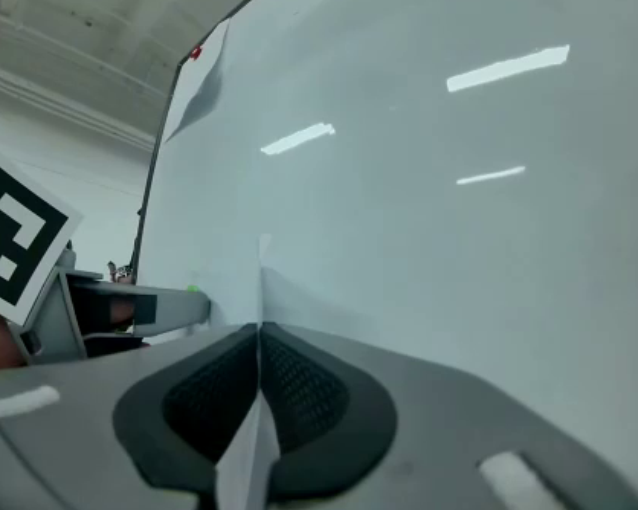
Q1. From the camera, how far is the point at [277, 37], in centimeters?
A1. I'd estimate 17.4 centimeters.

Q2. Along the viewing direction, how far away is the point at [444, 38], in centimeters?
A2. Maybe 10.1 centimeters.

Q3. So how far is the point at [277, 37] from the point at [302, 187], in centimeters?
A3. ~18.5 centimeters

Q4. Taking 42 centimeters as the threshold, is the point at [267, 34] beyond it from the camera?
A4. no

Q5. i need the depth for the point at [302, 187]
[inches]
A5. Around 5.8 inches.

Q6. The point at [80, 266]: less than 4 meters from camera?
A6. yes

